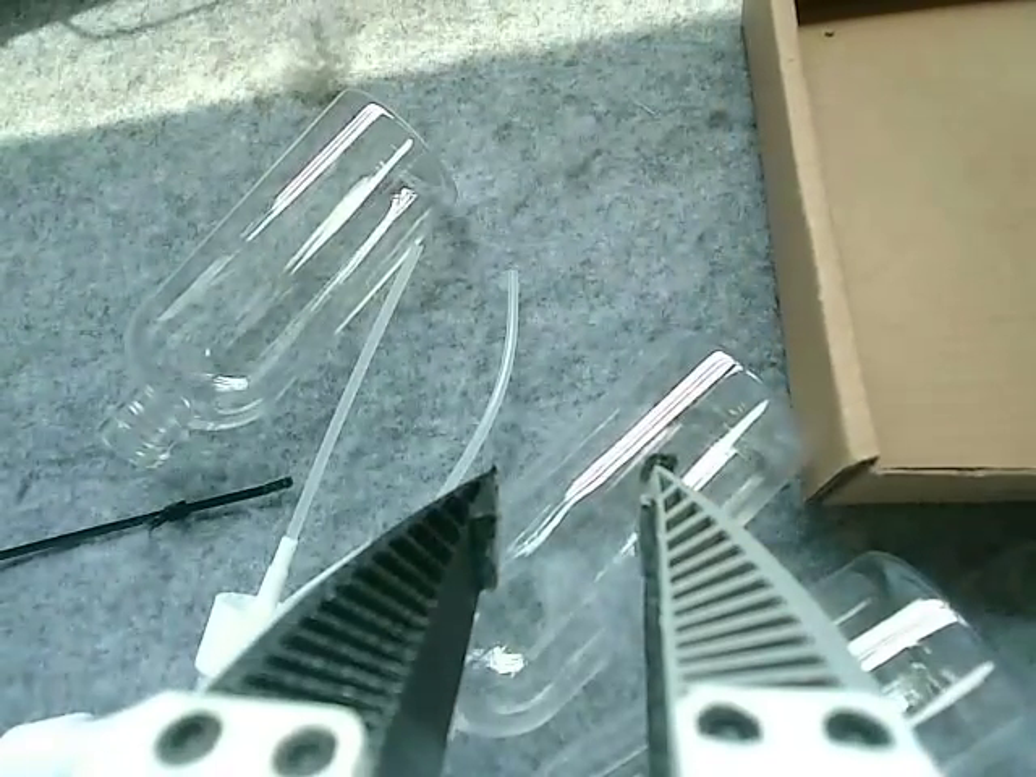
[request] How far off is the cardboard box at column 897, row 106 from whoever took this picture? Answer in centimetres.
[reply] Around 20.0 centimetres.
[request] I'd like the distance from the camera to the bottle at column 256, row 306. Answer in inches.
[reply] Around 8.6 inches.
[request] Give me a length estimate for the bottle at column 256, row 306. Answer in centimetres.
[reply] Around 12.9 centimetres.
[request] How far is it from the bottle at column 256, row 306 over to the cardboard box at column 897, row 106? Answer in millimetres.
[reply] Around 190 millimetres.
